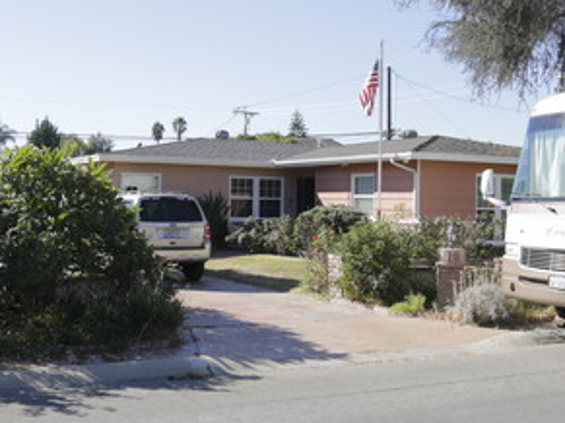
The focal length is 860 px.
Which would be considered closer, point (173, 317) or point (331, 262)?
point (173, 317)

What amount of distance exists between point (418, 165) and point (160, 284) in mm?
14085

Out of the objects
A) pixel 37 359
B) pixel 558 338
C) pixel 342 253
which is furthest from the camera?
pixel 342 253

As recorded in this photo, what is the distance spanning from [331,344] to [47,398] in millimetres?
4034

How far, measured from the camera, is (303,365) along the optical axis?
375 inches

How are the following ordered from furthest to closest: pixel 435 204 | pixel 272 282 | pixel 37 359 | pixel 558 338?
pixel 435 204
pixel 272 282
pixel 558 338
pixel 37 359

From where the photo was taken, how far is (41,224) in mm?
9772

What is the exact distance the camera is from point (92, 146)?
54214 millimetres

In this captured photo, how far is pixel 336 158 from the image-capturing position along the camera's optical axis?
2571cm

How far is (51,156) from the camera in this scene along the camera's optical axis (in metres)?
10.4

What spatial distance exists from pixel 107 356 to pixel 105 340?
528 mm

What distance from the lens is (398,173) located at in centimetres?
2435

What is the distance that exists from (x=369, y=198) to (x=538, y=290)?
47.5 feet

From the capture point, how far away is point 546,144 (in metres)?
11.2

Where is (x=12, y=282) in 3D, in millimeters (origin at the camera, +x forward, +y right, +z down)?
(9388, -2941, 771)

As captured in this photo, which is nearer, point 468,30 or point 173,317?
point 173,317

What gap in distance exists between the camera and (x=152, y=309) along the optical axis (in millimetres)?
10001

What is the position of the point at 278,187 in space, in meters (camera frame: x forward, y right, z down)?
(28.79, -0.13, -0.82)

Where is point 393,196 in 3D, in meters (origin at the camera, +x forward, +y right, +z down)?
(24.33, 3.14, -0.41)

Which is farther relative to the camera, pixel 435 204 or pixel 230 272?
pixel 435 204

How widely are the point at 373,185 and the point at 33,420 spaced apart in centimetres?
1919

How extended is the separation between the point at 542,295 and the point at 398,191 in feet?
44.1

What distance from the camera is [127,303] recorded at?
1003cm
